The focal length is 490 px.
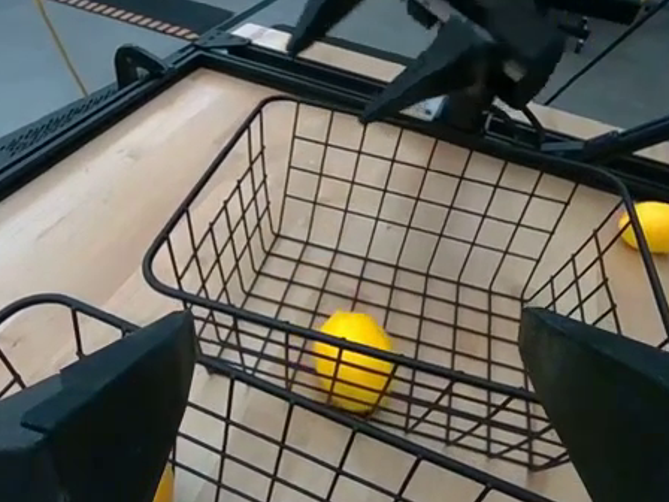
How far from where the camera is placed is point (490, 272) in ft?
1.499

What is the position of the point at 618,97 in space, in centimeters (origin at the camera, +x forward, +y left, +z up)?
(282.5, -162.0, 87.4)

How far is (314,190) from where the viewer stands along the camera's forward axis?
0.510 m

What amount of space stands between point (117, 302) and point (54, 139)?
22.7 centimetres

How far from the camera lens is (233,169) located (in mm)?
514

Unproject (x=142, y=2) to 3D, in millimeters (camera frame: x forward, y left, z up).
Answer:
(3305, 1346, 1743)

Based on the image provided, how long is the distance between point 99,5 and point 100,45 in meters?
0.684

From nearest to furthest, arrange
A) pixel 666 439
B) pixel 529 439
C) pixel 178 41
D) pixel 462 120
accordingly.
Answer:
pixel 666 439 < pixel 529 439 < pixel 462 120 < pixel 178 41

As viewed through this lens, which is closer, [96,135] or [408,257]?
[408,257]

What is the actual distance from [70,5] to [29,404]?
3883mm

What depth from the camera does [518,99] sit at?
0.969 ft

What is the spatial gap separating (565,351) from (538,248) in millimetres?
431

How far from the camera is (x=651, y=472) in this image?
7.2 cm

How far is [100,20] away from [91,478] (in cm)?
360.9

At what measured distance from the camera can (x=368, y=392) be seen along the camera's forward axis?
0.319 m

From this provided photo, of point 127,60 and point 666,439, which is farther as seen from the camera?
point 127,60

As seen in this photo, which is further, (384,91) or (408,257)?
(408,257)

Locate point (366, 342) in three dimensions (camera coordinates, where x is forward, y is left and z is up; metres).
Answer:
(0.321, -0.021, -0.061)

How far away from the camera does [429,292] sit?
1.409 ft

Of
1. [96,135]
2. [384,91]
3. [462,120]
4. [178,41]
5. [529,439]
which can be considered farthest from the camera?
[178,41]

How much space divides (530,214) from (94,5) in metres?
3.599

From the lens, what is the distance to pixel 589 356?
0.277 ft

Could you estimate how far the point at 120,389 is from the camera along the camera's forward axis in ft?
0.239
